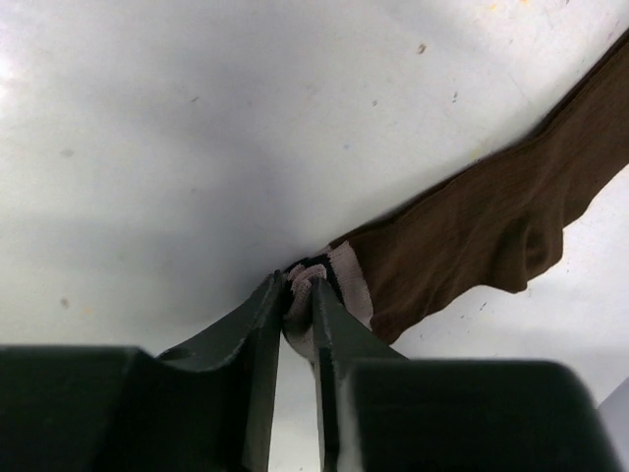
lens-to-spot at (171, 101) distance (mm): 105
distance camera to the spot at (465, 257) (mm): 192
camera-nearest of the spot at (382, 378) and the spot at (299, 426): spot at (382, 378)
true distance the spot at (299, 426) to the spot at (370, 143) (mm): 174
